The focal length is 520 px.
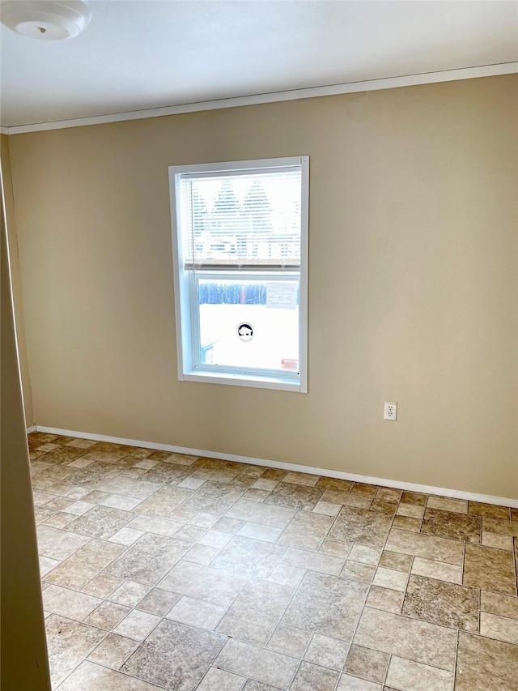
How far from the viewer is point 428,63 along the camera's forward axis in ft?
8.84

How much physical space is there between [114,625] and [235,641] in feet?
1.67

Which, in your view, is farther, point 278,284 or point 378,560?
point 278,284

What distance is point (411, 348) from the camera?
313cm

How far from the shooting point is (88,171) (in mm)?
3836

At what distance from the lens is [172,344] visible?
3.81 m

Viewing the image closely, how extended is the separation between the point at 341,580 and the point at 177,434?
6.11 ft

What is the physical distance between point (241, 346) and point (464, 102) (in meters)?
2.02

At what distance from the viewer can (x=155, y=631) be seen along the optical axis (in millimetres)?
2094

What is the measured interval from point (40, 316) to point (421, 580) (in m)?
3.41

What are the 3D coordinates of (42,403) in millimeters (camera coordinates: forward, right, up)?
(4387, -1830, -492)

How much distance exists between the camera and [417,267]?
305cm

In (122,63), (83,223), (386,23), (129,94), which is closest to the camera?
(386,23)

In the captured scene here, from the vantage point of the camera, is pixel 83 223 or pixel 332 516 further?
pixel 83 223

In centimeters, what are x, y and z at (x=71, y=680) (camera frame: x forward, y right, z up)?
(185, -67, -120)

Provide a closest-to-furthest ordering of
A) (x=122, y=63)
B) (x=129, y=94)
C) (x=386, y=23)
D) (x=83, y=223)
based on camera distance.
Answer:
(x=386, y=23) < (x=122, y=63) < (x=129, y=94) < (x=83, y=223)

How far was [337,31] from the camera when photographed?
90.3 inches

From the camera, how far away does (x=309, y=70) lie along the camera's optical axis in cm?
280

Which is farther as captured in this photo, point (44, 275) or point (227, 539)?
point (44, 275)

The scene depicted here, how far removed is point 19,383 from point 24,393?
385 cm

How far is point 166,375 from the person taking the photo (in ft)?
12.7

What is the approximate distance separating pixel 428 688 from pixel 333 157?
269cm

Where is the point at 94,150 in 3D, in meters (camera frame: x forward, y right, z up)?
(3.79, -1.20, 1.42)
